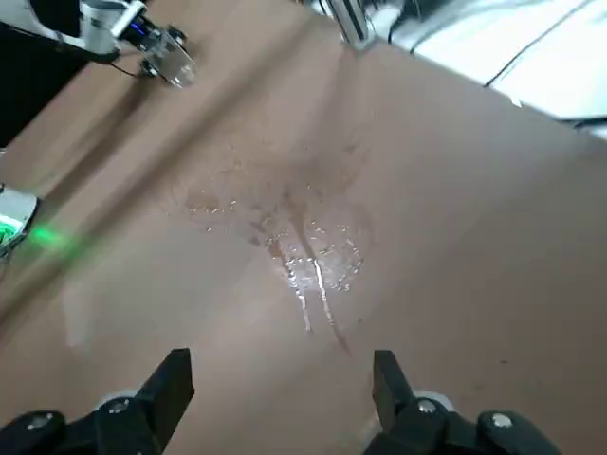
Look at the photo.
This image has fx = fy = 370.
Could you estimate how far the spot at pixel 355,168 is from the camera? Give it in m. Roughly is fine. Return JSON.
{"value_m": 0.58}

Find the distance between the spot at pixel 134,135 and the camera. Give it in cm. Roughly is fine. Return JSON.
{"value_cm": 101}

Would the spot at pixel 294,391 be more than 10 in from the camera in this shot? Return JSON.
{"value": true}

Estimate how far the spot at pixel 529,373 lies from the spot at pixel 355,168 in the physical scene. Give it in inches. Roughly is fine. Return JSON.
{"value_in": 14}

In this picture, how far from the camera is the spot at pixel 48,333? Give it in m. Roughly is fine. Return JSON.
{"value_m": 0.78}

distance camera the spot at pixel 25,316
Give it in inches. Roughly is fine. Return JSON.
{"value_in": 34}

